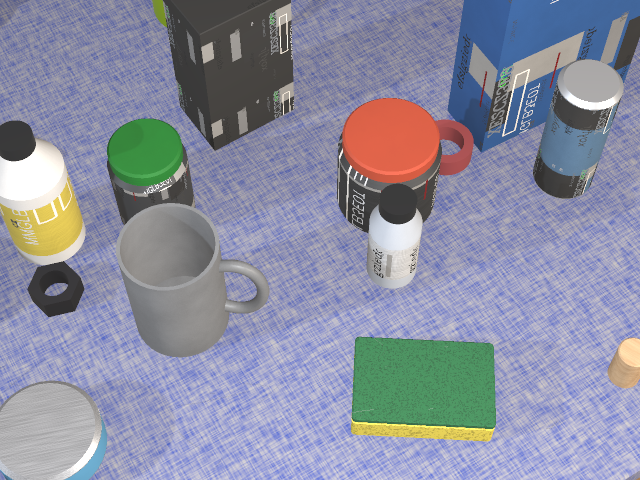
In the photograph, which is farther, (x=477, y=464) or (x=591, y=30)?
(x=591, y=30)

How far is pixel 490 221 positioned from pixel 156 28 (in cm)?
38.7

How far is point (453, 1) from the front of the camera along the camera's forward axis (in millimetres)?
1139

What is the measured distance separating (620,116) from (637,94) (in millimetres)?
33

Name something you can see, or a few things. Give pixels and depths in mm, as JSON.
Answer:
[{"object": "sponge", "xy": [423, 389], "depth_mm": 876}, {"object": "can", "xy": [577, 127], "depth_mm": 920}]

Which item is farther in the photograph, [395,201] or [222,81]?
[222,81]

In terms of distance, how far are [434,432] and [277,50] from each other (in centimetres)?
35.4

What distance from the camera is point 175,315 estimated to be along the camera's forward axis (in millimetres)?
866

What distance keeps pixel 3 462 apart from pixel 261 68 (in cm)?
39.4

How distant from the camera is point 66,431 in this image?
854 millimetres

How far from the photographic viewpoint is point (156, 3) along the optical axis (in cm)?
110.2

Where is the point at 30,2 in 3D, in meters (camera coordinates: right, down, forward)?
(-0.292, -0.239, 1.138)

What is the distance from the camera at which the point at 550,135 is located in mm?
953

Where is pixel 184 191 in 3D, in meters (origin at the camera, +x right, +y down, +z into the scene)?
(-0.114, -0.041, 0.948)

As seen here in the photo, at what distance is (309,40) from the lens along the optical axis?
43.74 inches

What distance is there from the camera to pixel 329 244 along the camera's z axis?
0.985 meters

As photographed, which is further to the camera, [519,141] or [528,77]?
[519,141]

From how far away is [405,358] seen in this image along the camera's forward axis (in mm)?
890
